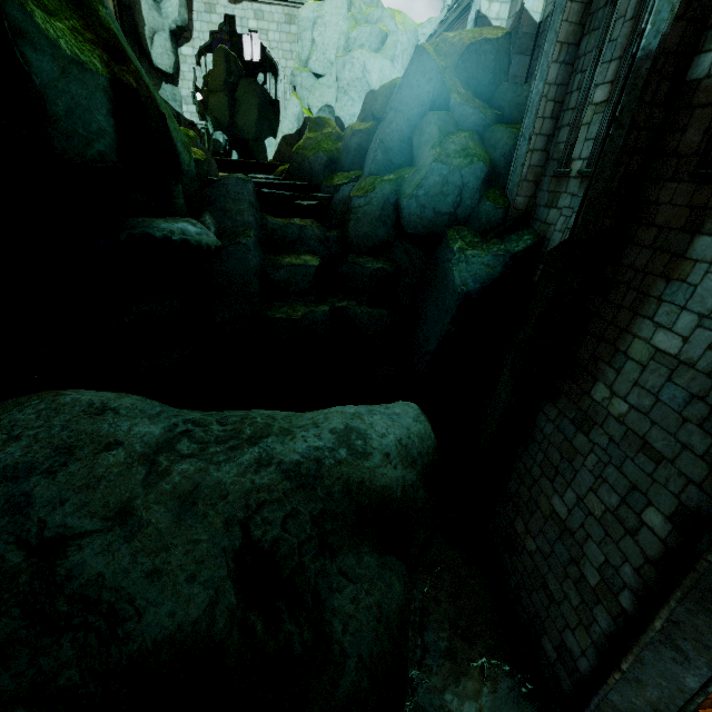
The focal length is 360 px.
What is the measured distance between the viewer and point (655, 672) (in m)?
4.88

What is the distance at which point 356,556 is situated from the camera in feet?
11.3

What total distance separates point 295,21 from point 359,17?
6478 mm

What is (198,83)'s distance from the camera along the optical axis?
34.8 meters

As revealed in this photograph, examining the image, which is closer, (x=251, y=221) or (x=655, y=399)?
(x=655, y=399)

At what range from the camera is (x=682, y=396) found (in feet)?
16.7

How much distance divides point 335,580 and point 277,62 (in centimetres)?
2784

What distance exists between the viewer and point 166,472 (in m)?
3.64

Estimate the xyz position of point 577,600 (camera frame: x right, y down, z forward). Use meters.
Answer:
(3.96, 4.36, 6.35)

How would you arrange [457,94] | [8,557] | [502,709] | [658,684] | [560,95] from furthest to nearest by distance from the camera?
[457,94] > [560,95] > [502,709] > [658,684] > [8,557]

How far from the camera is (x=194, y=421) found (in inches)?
180

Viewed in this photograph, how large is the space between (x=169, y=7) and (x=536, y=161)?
23.6m

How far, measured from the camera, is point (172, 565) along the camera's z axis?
113 inches

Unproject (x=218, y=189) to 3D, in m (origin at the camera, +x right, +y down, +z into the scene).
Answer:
(-3.49, -4.22, 9.04)

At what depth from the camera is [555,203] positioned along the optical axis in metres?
8.26

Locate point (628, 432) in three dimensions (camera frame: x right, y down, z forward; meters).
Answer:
(4.45, 1.25, 5.83)

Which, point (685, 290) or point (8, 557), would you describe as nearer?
point (8, 557)

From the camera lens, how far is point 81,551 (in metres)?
2.84

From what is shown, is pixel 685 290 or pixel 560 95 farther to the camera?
pixel 560 95

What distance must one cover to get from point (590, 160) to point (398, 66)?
1411 cm

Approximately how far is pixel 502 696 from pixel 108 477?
7769 millimetres

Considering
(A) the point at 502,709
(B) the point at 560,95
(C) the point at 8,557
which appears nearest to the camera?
(C) the point at 8,557

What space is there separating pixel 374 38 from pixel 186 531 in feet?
69.4
